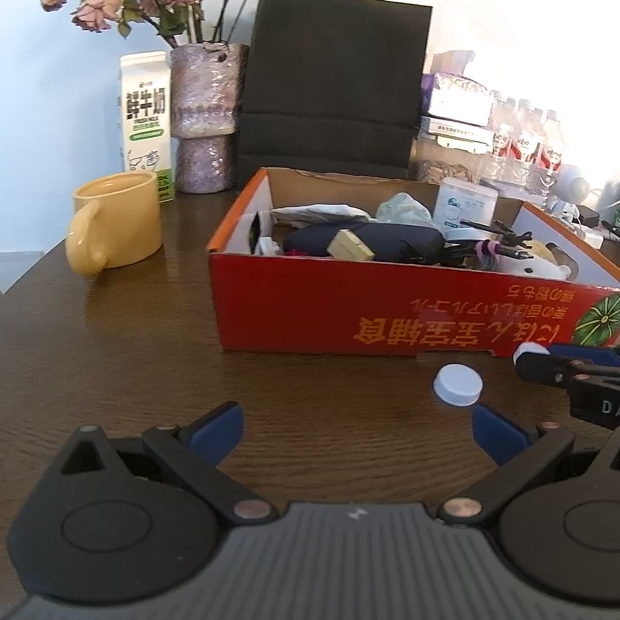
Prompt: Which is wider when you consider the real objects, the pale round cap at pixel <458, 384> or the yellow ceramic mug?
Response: the yellow ceramic mug

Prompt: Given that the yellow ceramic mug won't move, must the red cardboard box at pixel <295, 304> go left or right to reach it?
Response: left

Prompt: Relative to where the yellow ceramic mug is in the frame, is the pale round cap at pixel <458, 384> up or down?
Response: down

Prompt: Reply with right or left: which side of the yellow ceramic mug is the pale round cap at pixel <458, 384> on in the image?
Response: right

